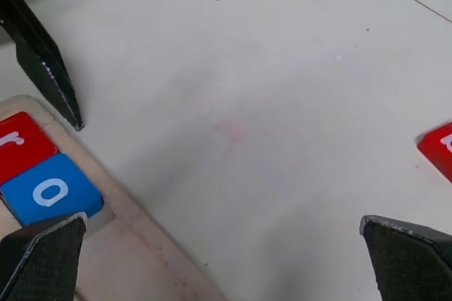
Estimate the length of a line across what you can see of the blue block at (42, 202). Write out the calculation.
Physical size ≈ 3.2 cm
Edges: (17, 217), (86, 177)
Apparent size = √((86 − 17)² + (217 − 177)²) = 80 px
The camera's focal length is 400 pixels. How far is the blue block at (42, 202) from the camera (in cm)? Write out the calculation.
Distance from the camera = focal length × physical size / apparent size = 400 × 3.2 / 80 = 16.0 cm
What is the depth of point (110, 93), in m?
0.210
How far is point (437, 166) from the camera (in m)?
0.198
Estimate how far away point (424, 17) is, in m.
0.264
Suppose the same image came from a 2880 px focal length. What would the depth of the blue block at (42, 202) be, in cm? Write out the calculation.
Distance from the camera = focal length × physical size / apparent size = 2880 × 3.2 / 80 = 115.2 cm
